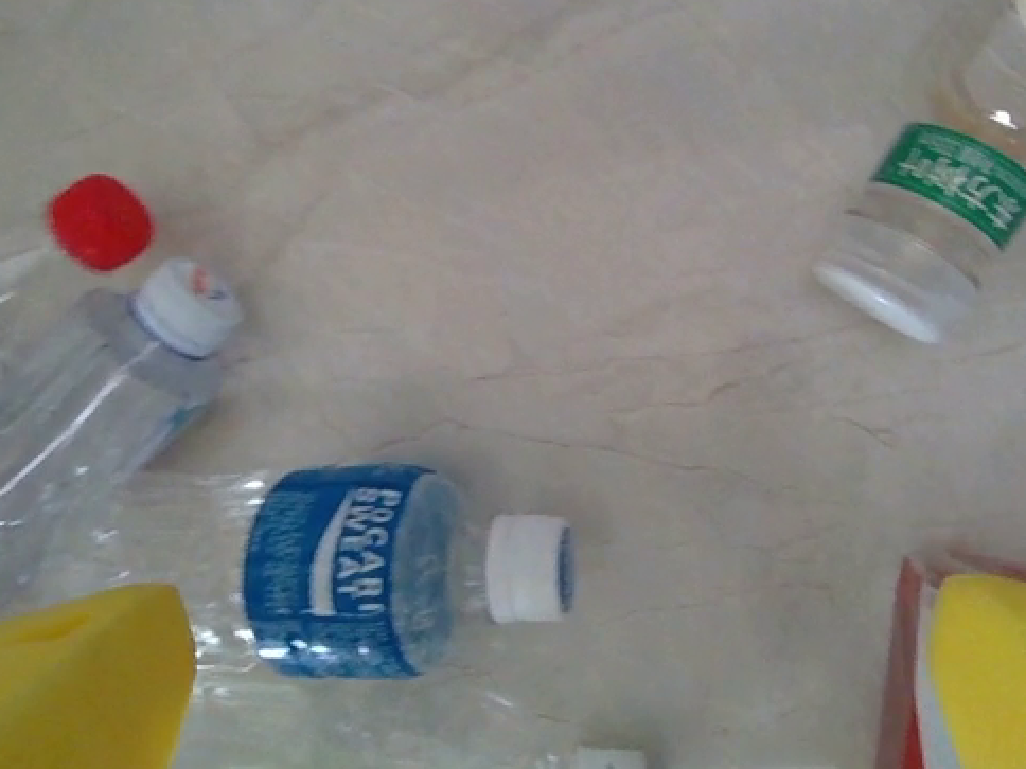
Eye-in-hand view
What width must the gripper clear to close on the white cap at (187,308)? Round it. 3 cm
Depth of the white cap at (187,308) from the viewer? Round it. 28 cm
